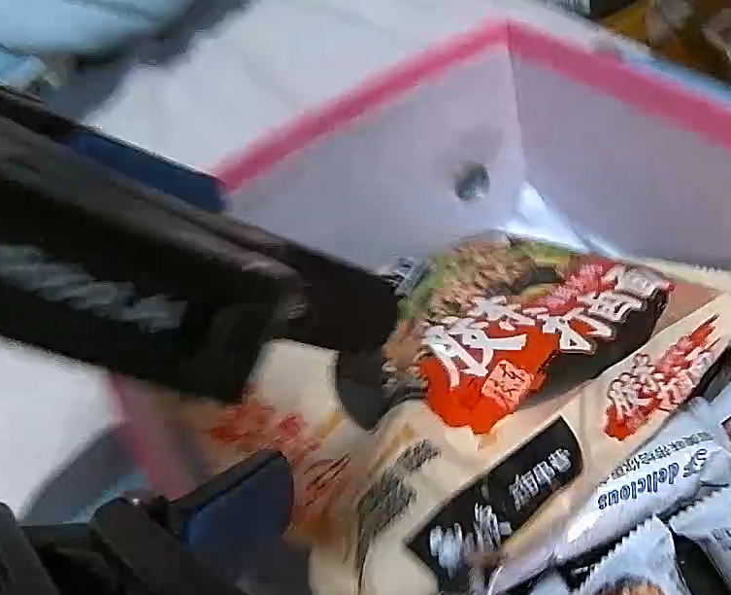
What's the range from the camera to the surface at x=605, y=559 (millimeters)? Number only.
198
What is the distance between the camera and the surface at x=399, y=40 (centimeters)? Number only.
50.9
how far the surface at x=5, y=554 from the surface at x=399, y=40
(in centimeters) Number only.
48.9
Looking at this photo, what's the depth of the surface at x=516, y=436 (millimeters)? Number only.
188
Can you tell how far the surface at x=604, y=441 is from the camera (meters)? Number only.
0.196
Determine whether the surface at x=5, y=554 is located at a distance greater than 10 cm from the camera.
nope
